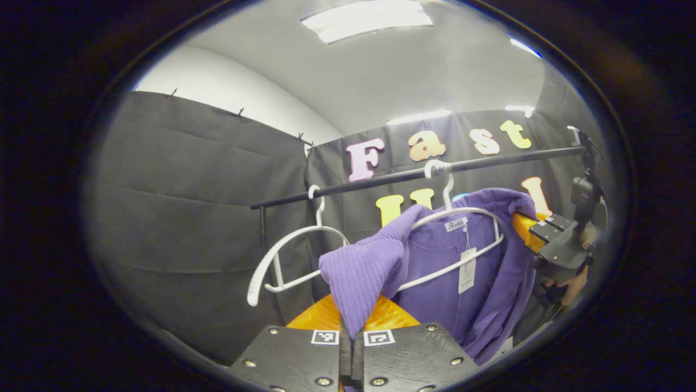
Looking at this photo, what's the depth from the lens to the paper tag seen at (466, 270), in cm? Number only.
21.8

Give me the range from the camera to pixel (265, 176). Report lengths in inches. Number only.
41.3

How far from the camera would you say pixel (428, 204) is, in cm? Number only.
82.3

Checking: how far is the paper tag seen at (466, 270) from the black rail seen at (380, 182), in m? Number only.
0.241

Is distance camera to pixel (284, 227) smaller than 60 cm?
No

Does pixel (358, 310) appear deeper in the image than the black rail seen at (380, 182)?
No

